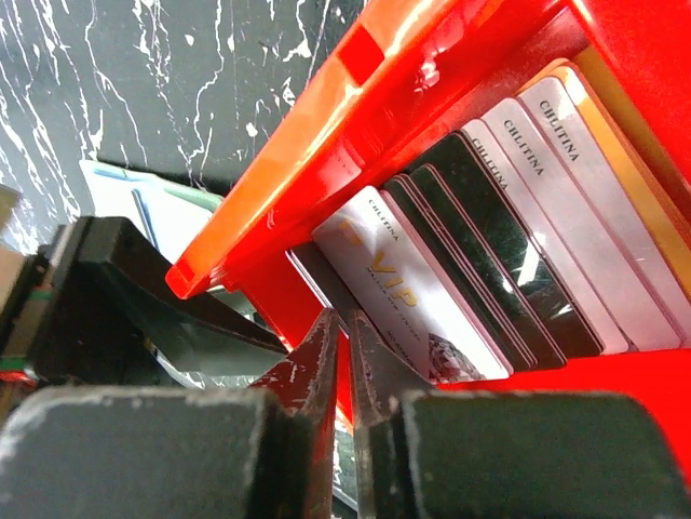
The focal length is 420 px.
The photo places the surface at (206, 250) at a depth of 4.5 inches.
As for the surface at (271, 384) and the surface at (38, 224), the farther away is the surface at (38, 224).
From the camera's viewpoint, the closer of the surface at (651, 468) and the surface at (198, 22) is the surface at (651, 468).
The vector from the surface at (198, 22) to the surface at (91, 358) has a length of 5.7 inches.
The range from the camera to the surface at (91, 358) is 5.7 inches.
